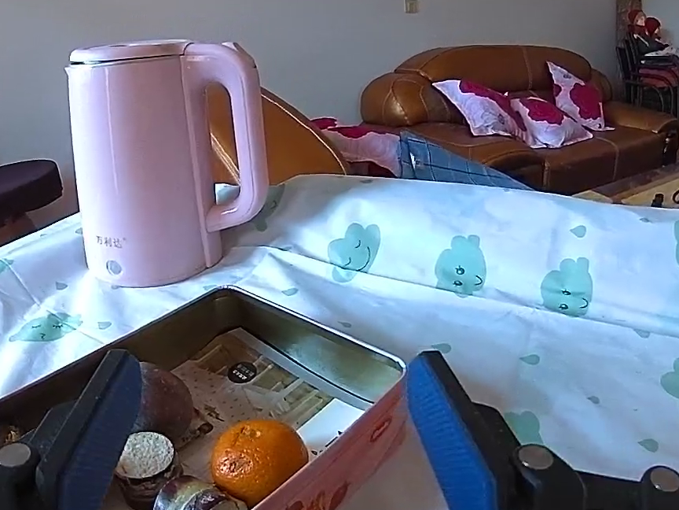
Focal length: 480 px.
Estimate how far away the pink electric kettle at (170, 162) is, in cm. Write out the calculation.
Physical size ~ 21.2 cm
Edges: (159, 41), (181, 281)
Size in pixels = sqrt((181 - 159)**2 + (281 - 41)**2) = 241 px
Distance = focal length * physical size / size in pixels = 480 * 21.2 / 241 = 42.2 cm
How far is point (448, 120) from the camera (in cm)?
220.0
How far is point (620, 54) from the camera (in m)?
2.920
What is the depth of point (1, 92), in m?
1.901
